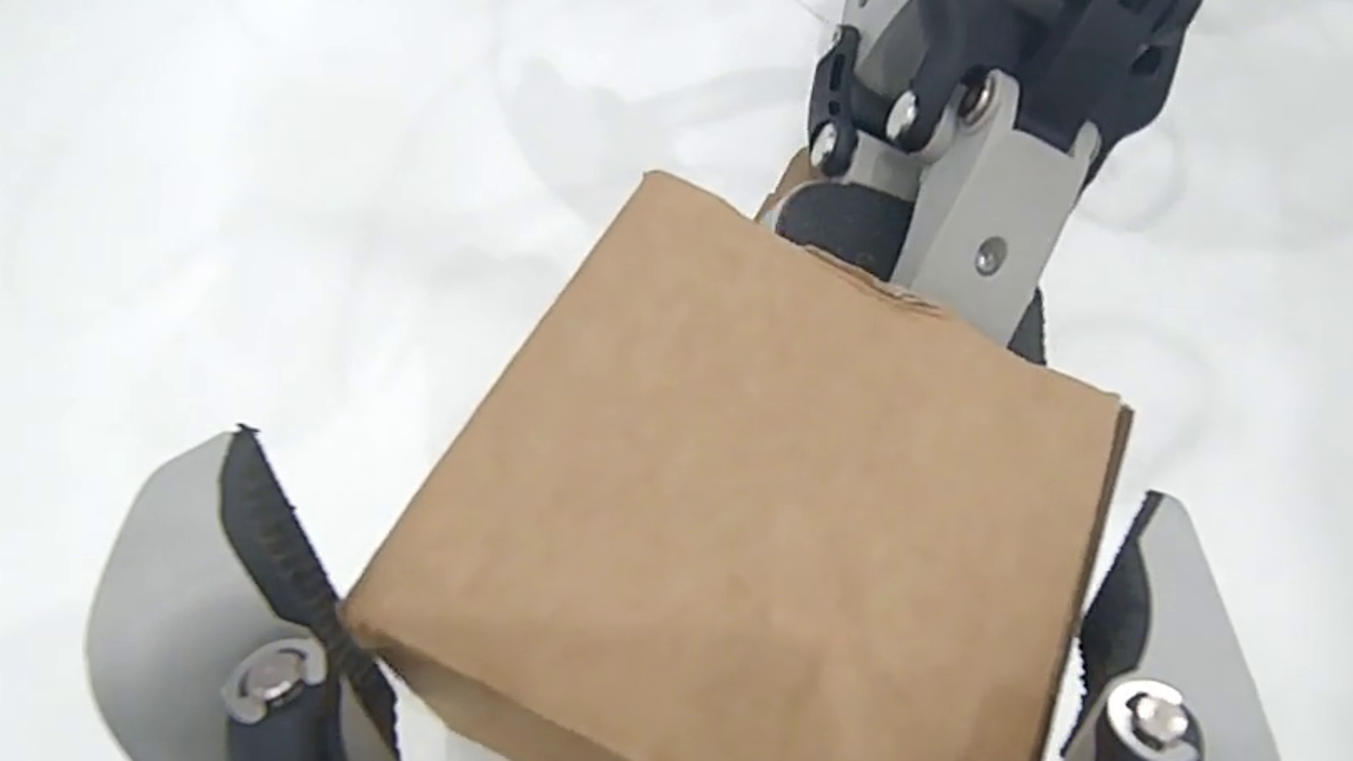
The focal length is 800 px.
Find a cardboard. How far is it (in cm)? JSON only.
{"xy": [749, 558], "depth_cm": 10.0}
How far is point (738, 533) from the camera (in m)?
0.10
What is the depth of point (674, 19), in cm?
26.2
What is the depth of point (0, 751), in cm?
14.3
